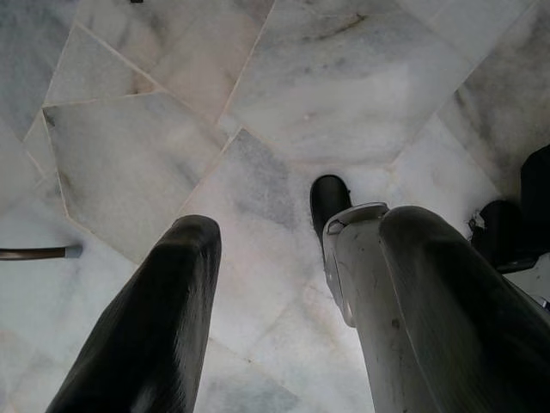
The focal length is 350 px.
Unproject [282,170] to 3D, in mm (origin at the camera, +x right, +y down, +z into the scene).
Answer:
(8, -64, 639)

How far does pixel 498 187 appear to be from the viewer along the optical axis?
617 millimetres

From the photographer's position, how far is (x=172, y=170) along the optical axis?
2.163ft

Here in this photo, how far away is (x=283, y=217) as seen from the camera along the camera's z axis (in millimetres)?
649

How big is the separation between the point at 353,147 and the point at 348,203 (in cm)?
10.1

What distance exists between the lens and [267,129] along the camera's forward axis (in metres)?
0.632

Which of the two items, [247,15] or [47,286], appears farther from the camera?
[47,286]

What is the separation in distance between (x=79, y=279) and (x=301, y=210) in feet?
1.548

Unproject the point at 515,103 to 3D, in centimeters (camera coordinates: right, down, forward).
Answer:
(41.1, -17.7, 60.4)

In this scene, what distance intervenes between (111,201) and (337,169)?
0.437 meters

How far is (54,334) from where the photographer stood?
73.4 centimetres

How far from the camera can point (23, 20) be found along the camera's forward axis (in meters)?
0.654

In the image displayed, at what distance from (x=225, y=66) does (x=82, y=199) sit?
37.8 cm

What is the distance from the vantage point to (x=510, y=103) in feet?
1.982

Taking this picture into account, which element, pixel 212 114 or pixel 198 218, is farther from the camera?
pixel 212 114

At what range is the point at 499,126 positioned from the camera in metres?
0.609

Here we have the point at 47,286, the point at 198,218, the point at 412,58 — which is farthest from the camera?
the point at 47,286

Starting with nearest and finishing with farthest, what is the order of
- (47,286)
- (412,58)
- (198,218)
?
(198,218) → (412,58) → (47,286)

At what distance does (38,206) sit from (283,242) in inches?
19.46

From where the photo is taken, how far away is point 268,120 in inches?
24.81

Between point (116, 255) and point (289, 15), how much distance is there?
0.554 m

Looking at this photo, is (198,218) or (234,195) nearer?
(198,218)

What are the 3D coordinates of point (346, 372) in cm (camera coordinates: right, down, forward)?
(13.3, 32.1, 67.5)
